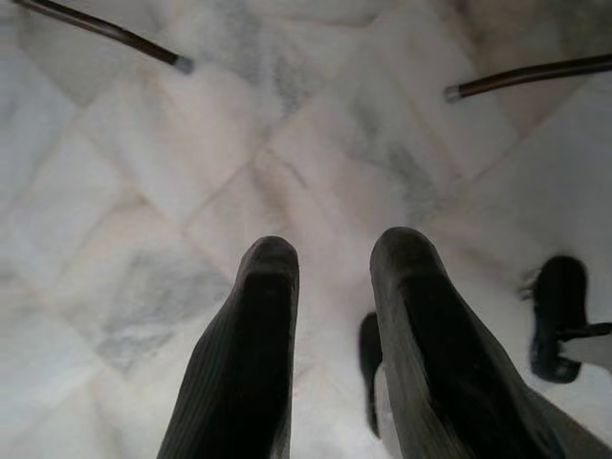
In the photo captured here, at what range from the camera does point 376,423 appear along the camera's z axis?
24.51 inches

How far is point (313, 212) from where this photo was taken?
64.1 centimetres

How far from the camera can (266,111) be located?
0.650m

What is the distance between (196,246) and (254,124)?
0.738ft

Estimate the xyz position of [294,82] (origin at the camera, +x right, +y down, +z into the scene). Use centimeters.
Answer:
(-2.8, -24.9, 64.9)

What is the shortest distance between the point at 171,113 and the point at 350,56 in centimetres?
31.6

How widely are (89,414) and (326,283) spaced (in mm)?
458

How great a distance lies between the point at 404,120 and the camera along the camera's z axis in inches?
25.08

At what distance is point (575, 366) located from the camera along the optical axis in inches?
22.95

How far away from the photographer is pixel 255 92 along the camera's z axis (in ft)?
2.139

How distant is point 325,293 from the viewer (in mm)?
635

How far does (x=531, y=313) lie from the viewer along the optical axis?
615 mm

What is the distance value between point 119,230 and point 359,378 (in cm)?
46.8

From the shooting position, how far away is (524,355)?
0.612 m

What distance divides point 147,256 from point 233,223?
0.514 feet

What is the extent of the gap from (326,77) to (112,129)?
0.376 meters

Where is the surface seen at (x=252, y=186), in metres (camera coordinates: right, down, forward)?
(-0.096, -0.074, 0.647)

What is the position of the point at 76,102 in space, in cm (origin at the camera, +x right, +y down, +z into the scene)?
(-41.1, -22.6, 67.5)
